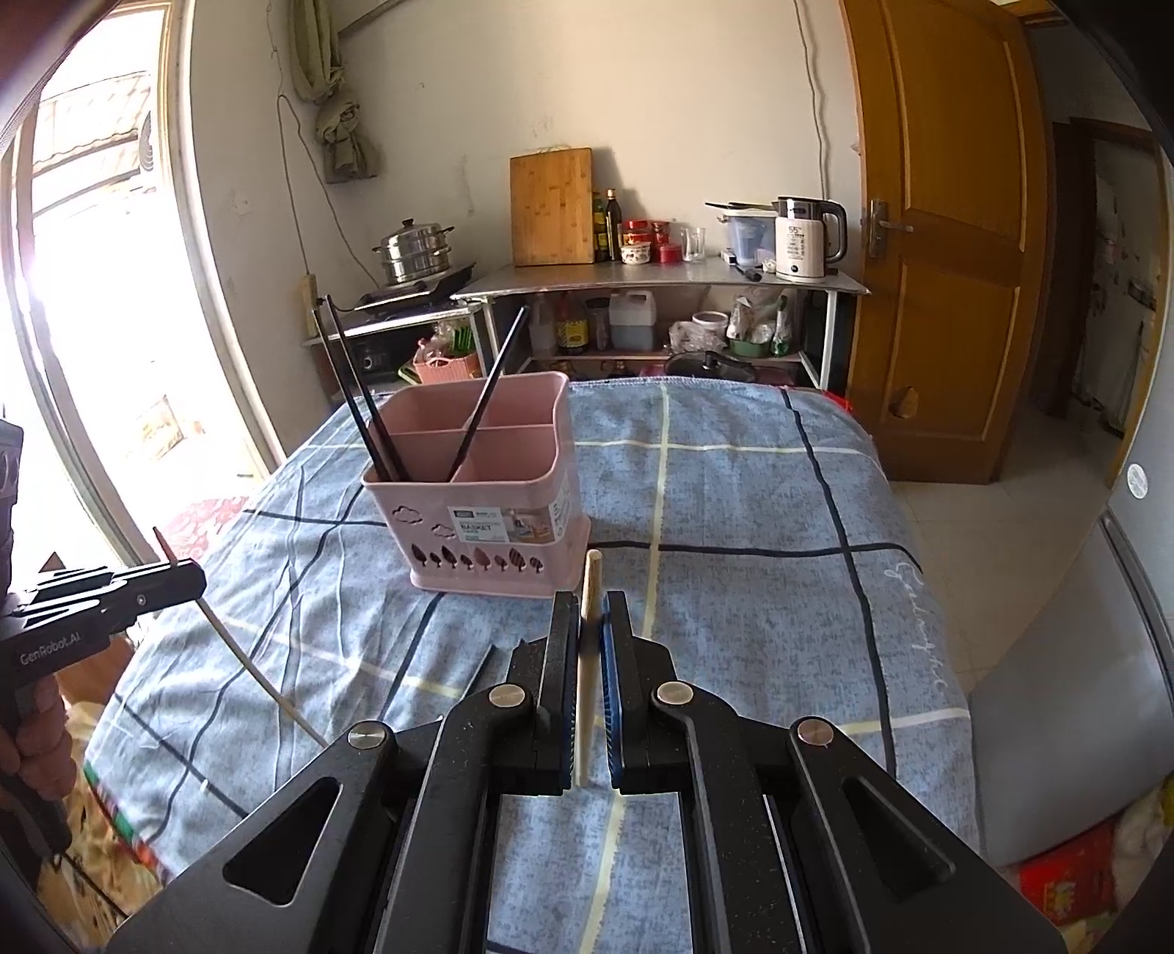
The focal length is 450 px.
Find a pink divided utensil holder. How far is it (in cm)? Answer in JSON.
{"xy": [507, 528], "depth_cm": 30.3}
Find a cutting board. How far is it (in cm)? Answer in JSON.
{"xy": [548, 183], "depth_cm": 131.4}
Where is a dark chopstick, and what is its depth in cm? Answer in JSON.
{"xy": [475, 425], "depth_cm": 30.0}
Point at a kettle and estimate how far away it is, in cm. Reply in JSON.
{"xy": [805, 256], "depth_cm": 96.4}
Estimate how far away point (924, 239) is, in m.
0.884
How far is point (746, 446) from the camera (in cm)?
46.6
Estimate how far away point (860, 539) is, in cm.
33.0
